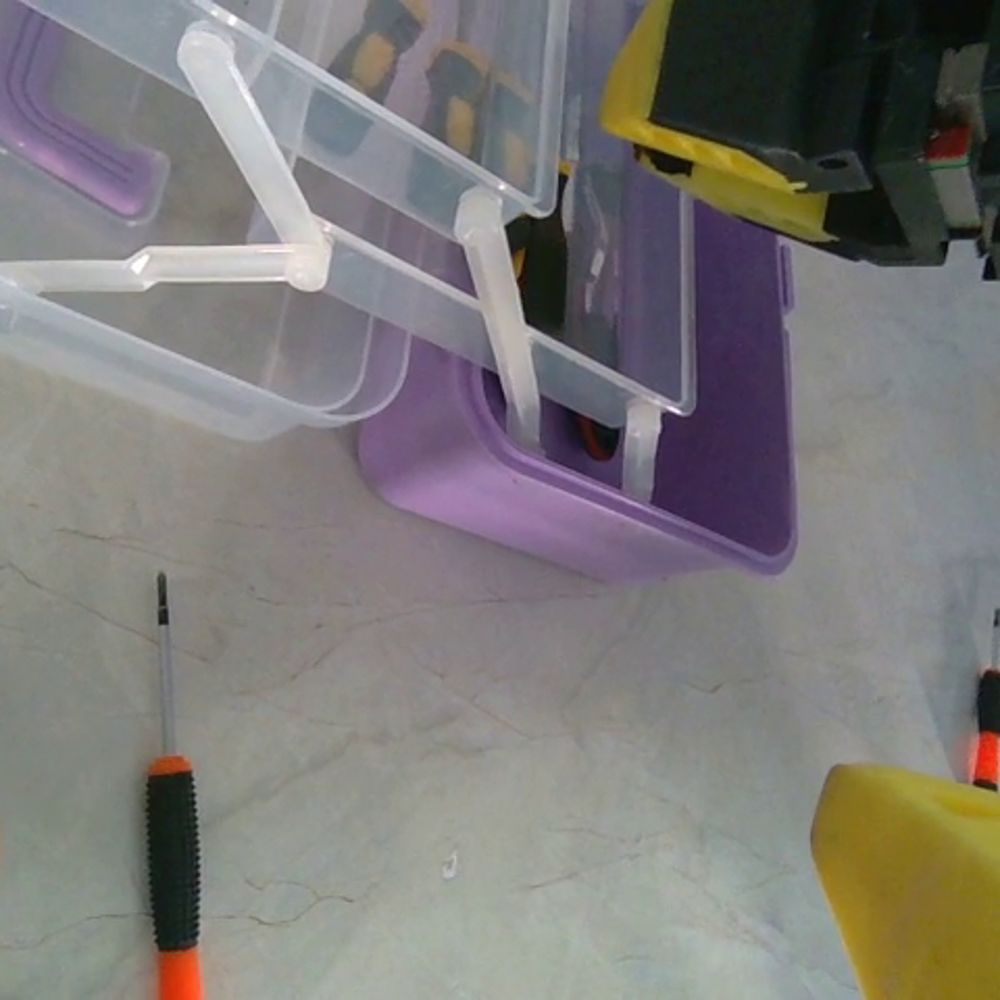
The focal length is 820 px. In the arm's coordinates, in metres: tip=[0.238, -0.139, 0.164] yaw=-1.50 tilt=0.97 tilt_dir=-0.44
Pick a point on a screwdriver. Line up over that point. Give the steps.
Screwdriver: at (169, 790)
Going straight down, the gripper lands at: (64, 804)
Error right in the image: about 0.023 m
Error up in the image: about 0.003 m
Image right, in the arm's axes = (cos(yaw), sin(yaw)) = (cos(-1.50), sin(-1.50)) = (0.071, -0.997)
Image up, in the arm's axes = (-sin(yaw), cos(yaw)) = (0.997, 0.071)
Move = error right * image right + error up * image up = 0.023 * (0.071, -0.997) + 0.003 * (0.997, 0.071) = (0.005, -0.023) m
Goal = tip + move = (0.238, -0.139) + (0.005, -0.023) = (0.243, -0.162) m
Length of the move = sqrt(0.005^2 + (-0.023)^2) = 0.024 m
Lined up before moving (within 0.02 m)? 0.024 >= 0.02, so no
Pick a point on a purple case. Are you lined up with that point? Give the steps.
Purple case: at (438, 453)
Going straight down, the gripper lands at: (64, 804)
Error right in the image: about 0.080 m
Error up in the image: about 0.098 m
Image right, in the arm's axes = (cos(yaw), sin(yaw)) = (cos(-1.50), sin(-1.50)) = (0.071, -0.997)
Image up, in the arm's axes = (-sin(yaw), cos(yaw)) = (0.997, 0.071)
Move = error right * image right + error up * image up = 0.080 * (0.071, -0.997) + 0.098 * (0.997, 0.071) = (0.103, -0.073) m
Goal = tip + move = (0.238, -0.139) + (0.103, -0.073) = (0.341, -0.212) m
Length of the move = sqrt(0.103^2 + (-0.073)^2) = 0.126 m
Lined up (within 0.02 m)? 0.126 >= 0.02, so no
